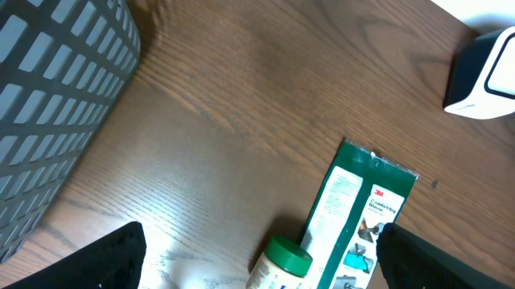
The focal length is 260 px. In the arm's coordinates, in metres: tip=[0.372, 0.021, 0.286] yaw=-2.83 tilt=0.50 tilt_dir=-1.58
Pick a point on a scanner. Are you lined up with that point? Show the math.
Scanner: at (485, 71)
Spot straight below the gripper: (223, 170)
Offset right in the image ≈ 0.364 m
Offset up in the image ≈ 0.148 m
Image right, in the arm's axes = (cos(yaw), sin(yaw)) = (cos(-2.83), sin(-2.83)) = (-0.952, -0.307)
Image up, in the arm's axes = (-sin(yaw), cos(yaw)) = (0.307, -0.952)
Move = offset right × image right + offset up × image up = 0.364 × (-0.952, -0.307) + 0.148 × (0.307, -0.952) = (-0.301, -0.253) m
Goal = tip + move = (0.372, 0.021) + (-0.301, -0.253) = (0.071, -0.232) m
Length of the move = √((-0.301)² + (-0.253)²) = 0.393 m
Lined up (within 0.02 m)? 0.393 ≥ 0.02, so no
